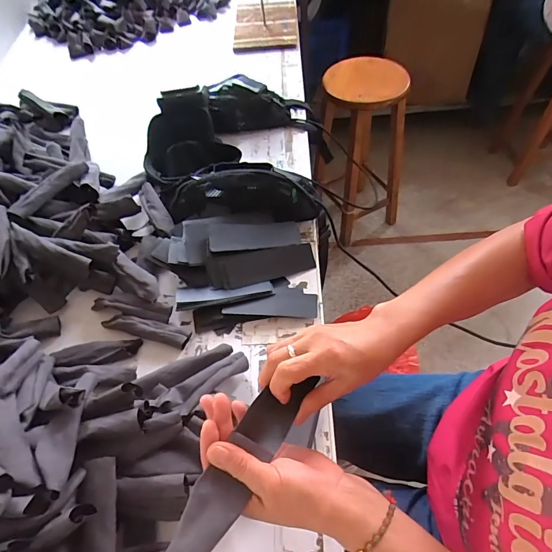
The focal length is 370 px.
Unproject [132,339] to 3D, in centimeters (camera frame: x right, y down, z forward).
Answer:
(-22.2, 10.2, 58.7)

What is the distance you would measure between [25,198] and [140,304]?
0.28 m

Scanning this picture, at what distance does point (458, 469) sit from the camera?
0.37 meters

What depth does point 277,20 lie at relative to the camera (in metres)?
1.20

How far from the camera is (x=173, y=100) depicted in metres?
0.83

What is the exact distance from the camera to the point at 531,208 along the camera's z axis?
178.4cm

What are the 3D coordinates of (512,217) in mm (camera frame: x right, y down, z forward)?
(1133, -274, 1741)

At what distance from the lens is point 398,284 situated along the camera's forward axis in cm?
166.2

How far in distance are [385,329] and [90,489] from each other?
354 mm

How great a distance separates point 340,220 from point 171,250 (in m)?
1.18

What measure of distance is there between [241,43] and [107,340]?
3.226 ft

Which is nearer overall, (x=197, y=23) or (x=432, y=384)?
(x=432, y=384)

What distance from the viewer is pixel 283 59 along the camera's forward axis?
1.10 m

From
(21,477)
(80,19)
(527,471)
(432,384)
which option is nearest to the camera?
(527,471)

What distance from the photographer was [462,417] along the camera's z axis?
411mm

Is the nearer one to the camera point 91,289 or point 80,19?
point 91,289

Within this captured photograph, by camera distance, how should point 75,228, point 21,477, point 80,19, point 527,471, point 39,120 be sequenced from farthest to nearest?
point 80,19, point 39,120, point 75,228, point 21,477, point 527,471

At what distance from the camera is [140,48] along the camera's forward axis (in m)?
1.19

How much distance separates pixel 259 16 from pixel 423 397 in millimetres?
1225

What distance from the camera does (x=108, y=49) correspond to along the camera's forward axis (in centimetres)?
119.2

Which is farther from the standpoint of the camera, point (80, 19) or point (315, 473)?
point (80, 19)

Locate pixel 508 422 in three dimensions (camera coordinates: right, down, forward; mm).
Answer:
(200, 126, 296)

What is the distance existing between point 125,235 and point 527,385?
2.172 feet
